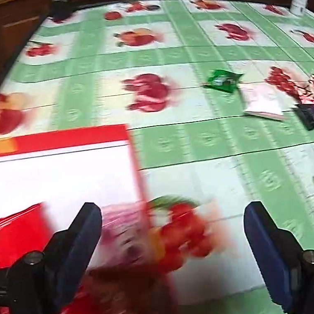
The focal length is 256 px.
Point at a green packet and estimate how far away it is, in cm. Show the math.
Position in the image: (222, 81)
Endpoints: (208, 77), (238, 84)
Apparent size = √((238 - 208)² + (84 - 77)²) = 31 px
Physical size ≈ 4.3 cm
Distance = focal length · physical size / apparent size = 256 · 4.3 / 31 = 35.5 cm
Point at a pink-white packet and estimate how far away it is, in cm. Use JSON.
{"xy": [261, 101], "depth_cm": 30.9}
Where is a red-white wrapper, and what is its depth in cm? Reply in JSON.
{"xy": [313, 87], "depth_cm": 32.8}
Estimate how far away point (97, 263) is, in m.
0.15
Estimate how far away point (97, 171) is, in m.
0.24
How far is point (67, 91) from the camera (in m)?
0.34
